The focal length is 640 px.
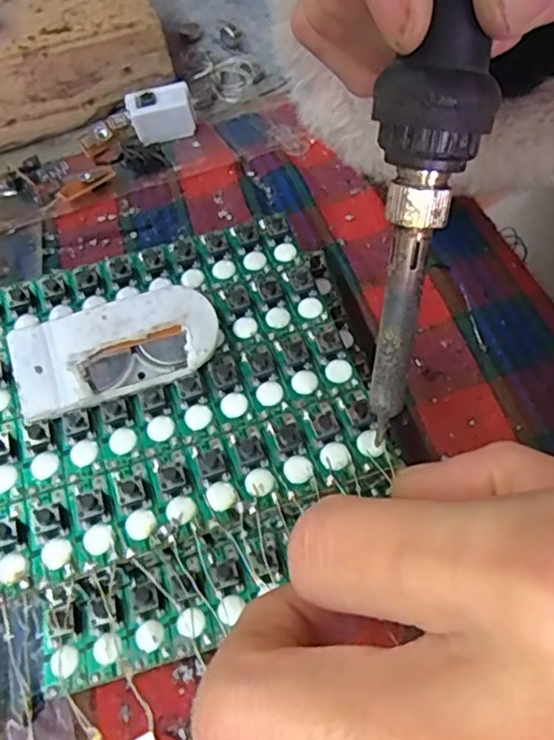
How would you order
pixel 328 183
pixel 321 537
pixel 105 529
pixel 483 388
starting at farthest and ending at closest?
1. pixel 328 183
2. pixel 483 388
3. pixel 105 529
4. pixel 321 537

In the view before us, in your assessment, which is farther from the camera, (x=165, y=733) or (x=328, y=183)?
(x=328, y=183)

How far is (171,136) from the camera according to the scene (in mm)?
270

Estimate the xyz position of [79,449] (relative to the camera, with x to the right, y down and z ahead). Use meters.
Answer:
(-0.048, 0.019, 0.159)

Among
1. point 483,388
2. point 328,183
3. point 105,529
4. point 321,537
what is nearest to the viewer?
point 321,537

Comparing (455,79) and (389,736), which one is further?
(455,79)

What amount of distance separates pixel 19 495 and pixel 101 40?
19.8cm

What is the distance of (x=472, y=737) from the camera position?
0.250 feet

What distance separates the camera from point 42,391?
158 millimetres

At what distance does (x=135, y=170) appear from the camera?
25.8cm

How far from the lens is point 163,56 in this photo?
27.6 centimetres

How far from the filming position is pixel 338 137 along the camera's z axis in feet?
0.682

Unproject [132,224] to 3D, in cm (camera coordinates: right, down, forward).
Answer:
(-5.5, -5.6, 24.4)

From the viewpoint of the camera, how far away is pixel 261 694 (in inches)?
3.42

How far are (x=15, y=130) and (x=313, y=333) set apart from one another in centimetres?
18.6

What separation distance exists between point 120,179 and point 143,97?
0.122ft

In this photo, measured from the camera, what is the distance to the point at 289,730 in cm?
8.3

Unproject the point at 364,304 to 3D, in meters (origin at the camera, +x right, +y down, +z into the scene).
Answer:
(0.030, -0.023, 0.214)

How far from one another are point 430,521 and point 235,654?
34 mm

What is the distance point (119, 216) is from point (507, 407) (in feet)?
0.528

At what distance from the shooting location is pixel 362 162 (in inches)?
8.32

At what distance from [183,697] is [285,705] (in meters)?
0.081

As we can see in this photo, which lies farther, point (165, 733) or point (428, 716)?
point (165, 733)
